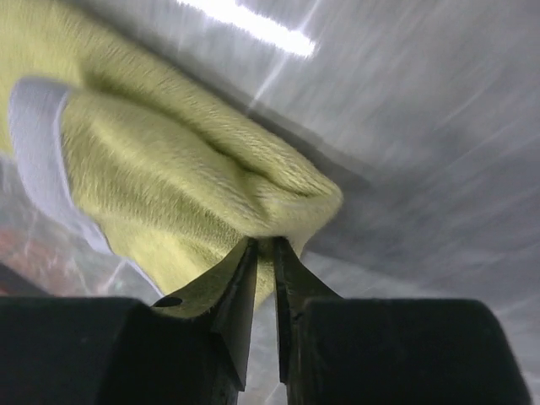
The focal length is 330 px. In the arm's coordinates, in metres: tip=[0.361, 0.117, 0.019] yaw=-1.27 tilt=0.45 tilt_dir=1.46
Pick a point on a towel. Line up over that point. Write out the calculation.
Towel: pixel (130, 155)
Where the gripper would land: (264, 242)
Gap right in the picture ≈ -0.057 m
Gap up in the picture ≈ 0.036 m
Picture right, in the arm's axes = (cos(yaw), sin(yaw)) = (cos(-1.27), sin(-1.27)) = (0.296, -0.955)
Picture up, in the arm's axes = (-sin(yaw), cos(yaw)) = (0.955, 0.296)
Move = gap right × picture right + gap up × picture up = -0.057 × (0.296, -0.955) + 0.036 × (0.955, 0.296) = (0.018, 0.065) m
Target = tip + move = (0.361, 0.117) + (0.018, 0.065) = (0.379, 0.182) m
Length of the move = √(0.018² + 0.065²) = 0.067 m
Lined up already (within 0.02 m)? 0.067 ≥ 0.02, so no
